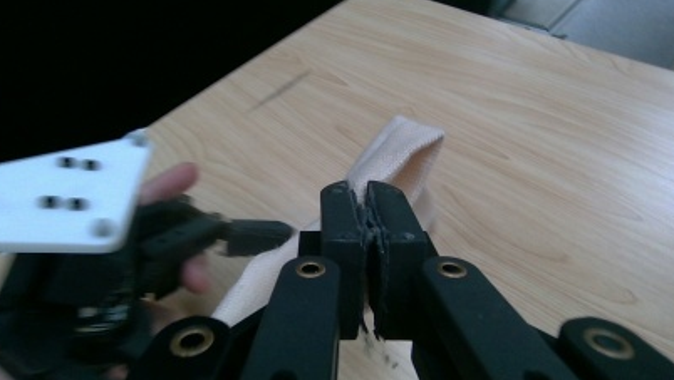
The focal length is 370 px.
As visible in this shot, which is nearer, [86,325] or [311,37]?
[86,325]

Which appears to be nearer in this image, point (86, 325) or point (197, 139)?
point (86, 325)

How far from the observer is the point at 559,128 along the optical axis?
0.319 meters

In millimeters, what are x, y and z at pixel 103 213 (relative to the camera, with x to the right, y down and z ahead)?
(-87, 9, 134)

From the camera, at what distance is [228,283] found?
262 mm

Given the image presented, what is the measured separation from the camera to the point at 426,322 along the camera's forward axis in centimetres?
7.1

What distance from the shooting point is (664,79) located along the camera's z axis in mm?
342

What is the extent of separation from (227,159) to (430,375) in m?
0.303

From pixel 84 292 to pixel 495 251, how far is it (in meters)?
0.240

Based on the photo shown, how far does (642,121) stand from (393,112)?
211mm

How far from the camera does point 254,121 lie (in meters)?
0.367

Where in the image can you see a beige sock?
(404, 151)

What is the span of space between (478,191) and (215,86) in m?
0.302

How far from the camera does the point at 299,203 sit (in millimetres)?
299

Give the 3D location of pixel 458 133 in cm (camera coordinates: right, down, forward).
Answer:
(10.9, -5.1, 32.8)

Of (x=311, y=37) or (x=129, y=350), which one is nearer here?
(x=129, y=350)

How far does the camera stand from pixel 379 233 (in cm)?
8.2

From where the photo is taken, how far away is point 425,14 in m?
0.454
